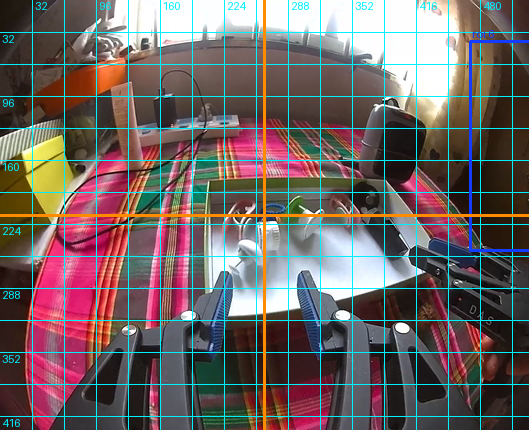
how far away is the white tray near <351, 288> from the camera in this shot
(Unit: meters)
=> Estimated at 0.175 m.
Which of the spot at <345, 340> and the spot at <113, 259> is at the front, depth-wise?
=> The spot at <345, 340>, it seems.
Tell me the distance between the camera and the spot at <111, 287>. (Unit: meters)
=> 0.151 m.
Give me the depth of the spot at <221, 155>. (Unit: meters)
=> Roughly 0.315 m.
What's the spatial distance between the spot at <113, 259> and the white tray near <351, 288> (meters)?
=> Around 0.244 m, point to point.
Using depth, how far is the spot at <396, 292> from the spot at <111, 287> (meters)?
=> I get 0.285 m.
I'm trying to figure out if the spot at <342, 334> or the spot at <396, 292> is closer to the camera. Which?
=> Pretty sure it's the spot at <342, 334>.
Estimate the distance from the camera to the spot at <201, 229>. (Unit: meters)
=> The spot at <201, 229> sits about 0.209 m away.
